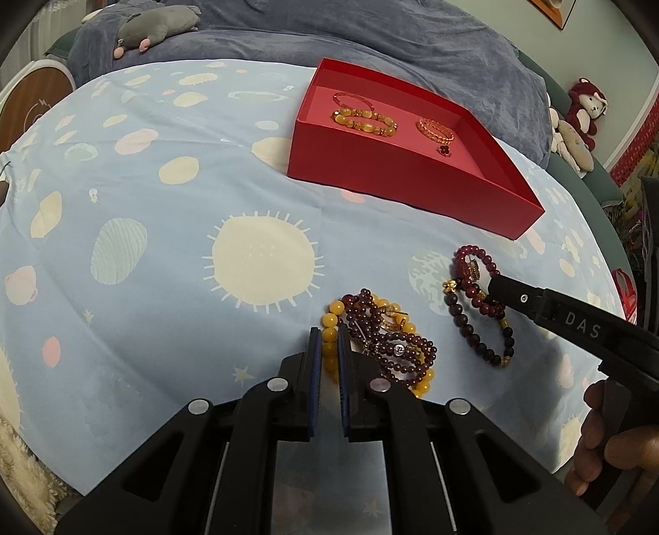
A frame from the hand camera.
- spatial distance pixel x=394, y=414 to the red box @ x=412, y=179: 6.4 inches
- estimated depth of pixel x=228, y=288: 5.1 inches
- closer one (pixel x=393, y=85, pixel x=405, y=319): Pixel x=405, y=319
